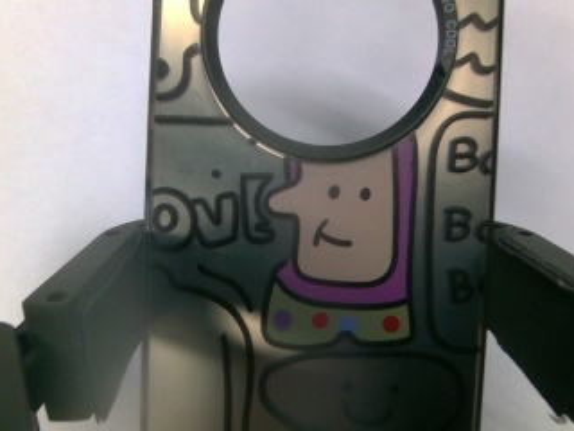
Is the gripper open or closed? The gripper is open, with its two jaws far apart.
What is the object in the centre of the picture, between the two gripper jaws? A phone case with cartoon drawings
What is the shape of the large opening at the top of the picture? The large opening is circular.
Which is at less depth: the spot at pixel <67, 239> or the spot at pixel <282, 259>? spot at pixel <282, 259>
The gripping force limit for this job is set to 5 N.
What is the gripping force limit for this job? The gripping force limit is 5 N.
